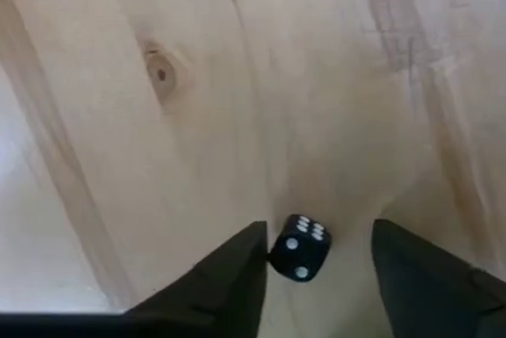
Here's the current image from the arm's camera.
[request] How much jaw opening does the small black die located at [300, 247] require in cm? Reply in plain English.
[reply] The physical width of the small black die located at [300, 247] comes out to 1.3 cm.
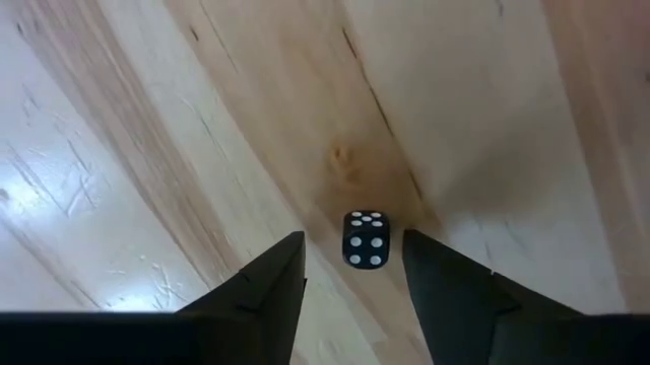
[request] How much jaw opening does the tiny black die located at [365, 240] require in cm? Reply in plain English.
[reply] The physical width of the tiny black die located at [365, 240] comes out to 1.3 cm.
